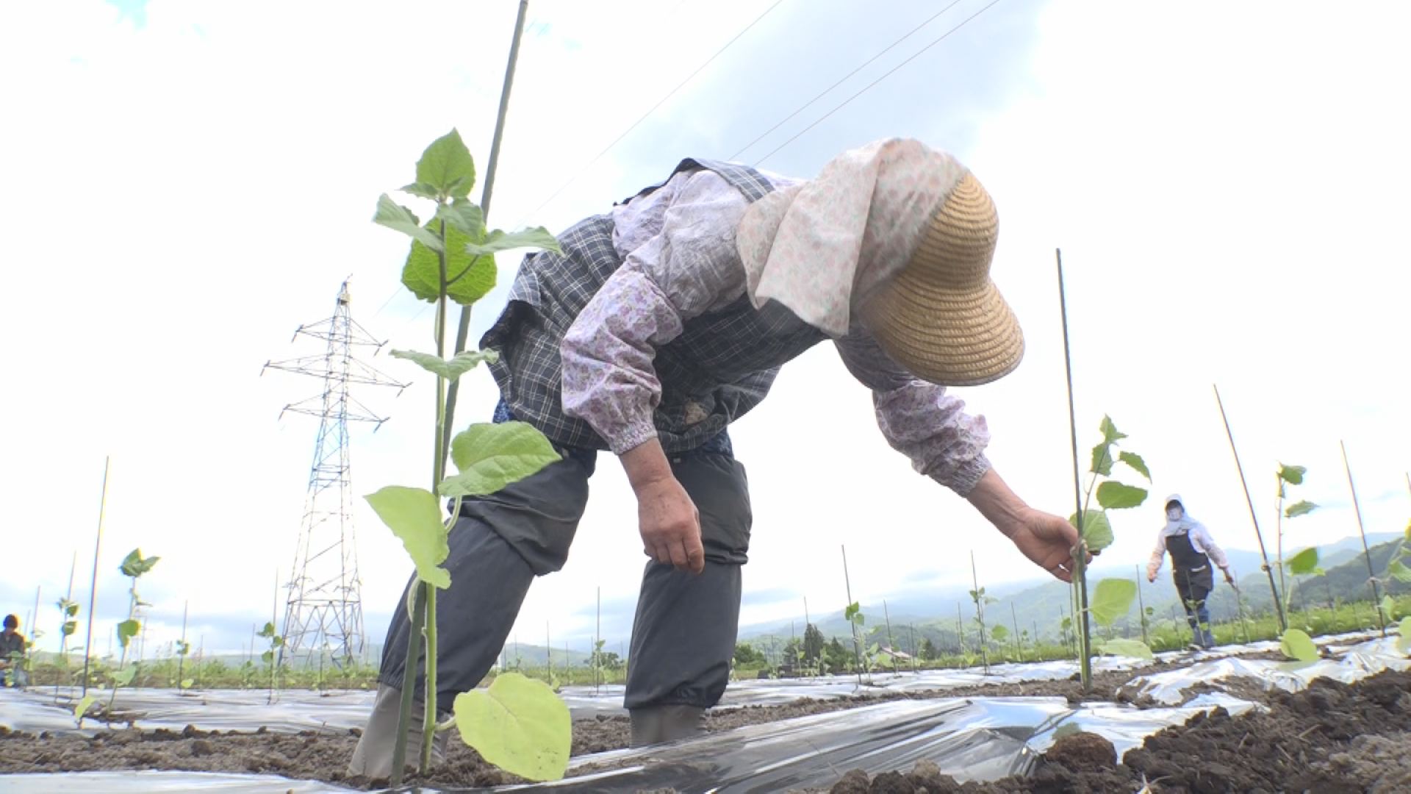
Operator: What is the length of the straw hat at its widest or tallest, whichever is longer?
Robot: 0.37 m or so.
Operator: Can you tell how far the rubber boot at (x=386, y=738) is from the camera?
Robot: About 1.66 m.
Operator: How far from the thin garden stake at (x=1076, y=487) is the straw hat at (x=949, y=298)?
Robot: It comes to 0.43 m.
